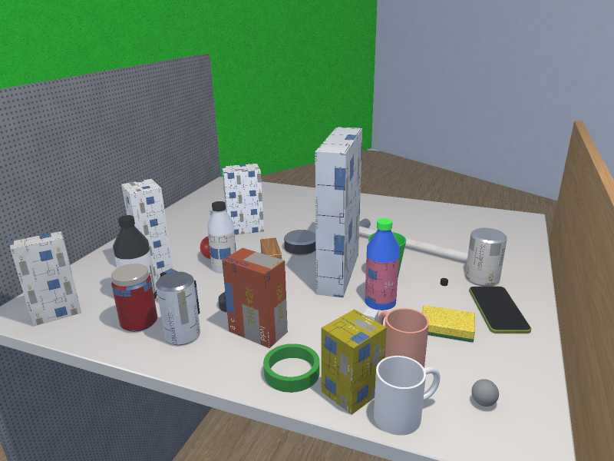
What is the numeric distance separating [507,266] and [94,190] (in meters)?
1.02

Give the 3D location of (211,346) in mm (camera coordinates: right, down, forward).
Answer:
(-174, 212, 902)

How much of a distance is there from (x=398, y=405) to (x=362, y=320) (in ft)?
0.43

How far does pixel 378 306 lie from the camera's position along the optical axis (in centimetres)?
99.8

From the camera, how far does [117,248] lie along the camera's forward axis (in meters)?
0.98

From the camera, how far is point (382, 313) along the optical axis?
84.7 centimetres

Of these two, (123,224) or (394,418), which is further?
(123,224)

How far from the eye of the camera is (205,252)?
46.67 inches

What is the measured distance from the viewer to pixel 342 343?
0.71 m

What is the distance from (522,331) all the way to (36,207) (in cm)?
103.6

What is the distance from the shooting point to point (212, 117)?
5.579 feet

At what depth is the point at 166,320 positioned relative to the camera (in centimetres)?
88.4

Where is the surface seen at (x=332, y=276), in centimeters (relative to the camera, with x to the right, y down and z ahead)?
(5.4, 9.5, 102.9)

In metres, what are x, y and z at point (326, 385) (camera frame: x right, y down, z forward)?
(0.031, 0.243, 0.775)

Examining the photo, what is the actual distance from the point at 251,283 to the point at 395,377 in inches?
11.27

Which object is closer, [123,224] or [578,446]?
[578,446]

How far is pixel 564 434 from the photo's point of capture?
70.8 centimetres

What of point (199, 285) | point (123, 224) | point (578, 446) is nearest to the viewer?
point (578, 446)

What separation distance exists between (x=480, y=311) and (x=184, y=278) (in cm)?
57.8

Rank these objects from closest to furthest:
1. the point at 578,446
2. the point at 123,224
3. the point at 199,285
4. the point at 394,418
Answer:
the point at 394,418
the point at 578,446
the point at 123,224
the point at 199,285

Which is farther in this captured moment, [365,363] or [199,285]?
[199,285]

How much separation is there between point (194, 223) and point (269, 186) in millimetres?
365

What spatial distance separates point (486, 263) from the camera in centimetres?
105.2
